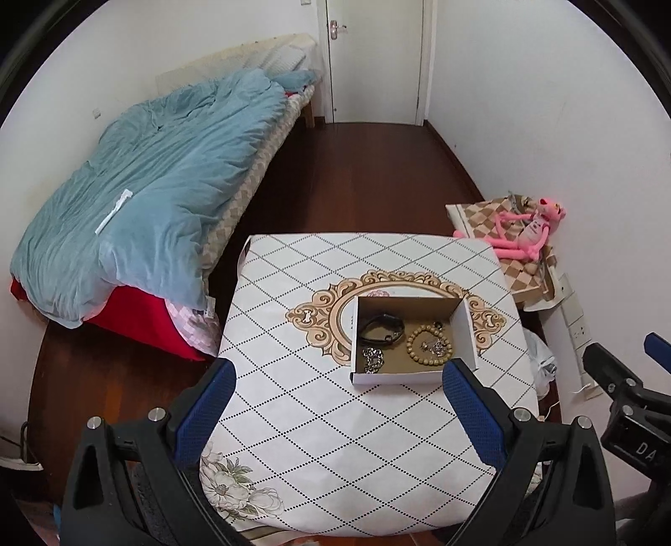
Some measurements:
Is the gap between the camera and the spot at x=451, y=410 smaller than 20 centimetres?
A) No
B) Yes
A
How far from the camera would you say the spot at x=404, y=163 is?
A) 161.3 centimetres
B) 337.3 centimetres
A
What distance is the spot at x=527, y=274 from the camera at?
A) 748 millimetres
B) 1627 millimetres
A
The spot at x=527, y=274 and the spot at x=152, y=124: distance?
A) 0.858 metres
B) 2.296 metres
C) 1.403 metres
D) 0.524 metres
B
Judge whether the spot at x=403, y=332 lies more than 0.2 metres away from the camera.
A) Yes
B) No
A
